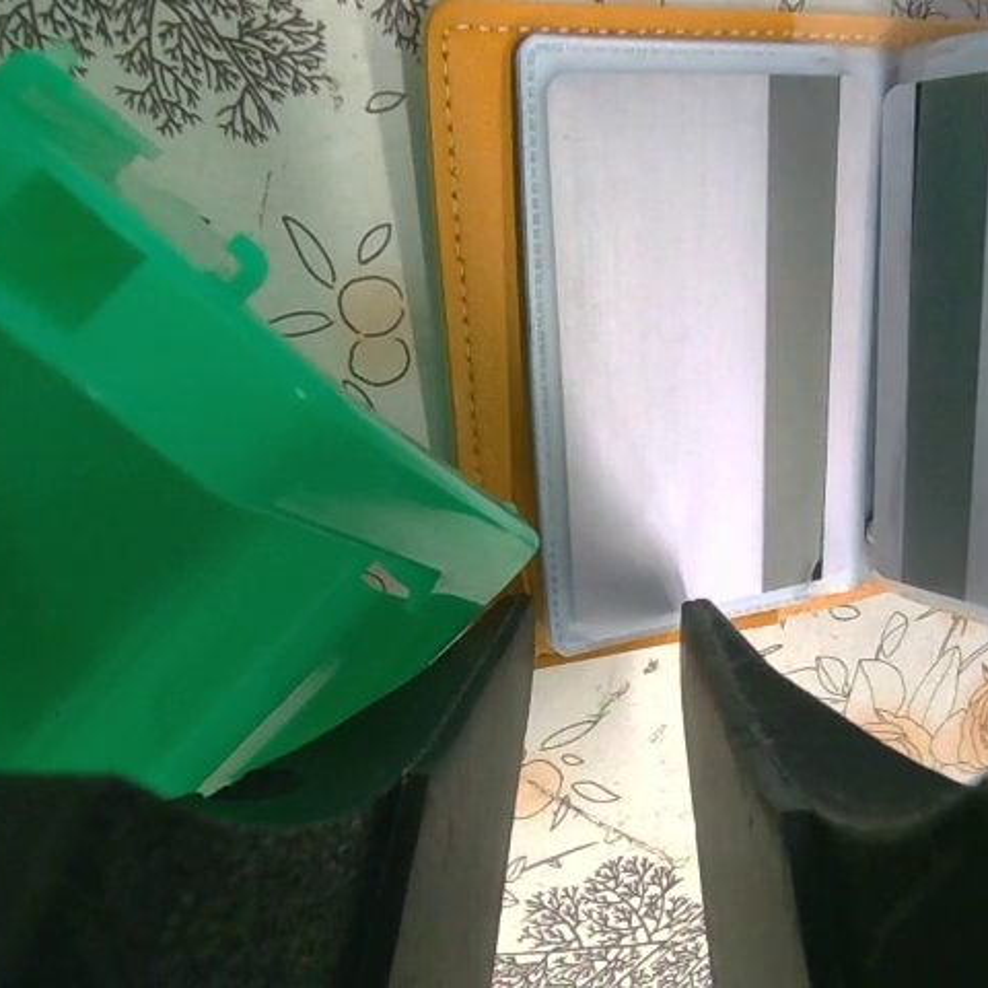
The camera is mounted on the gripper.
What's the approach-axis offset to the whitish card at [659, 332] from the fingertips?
3.0cm from the fingertips.
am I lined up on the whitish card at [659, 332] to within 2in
yes
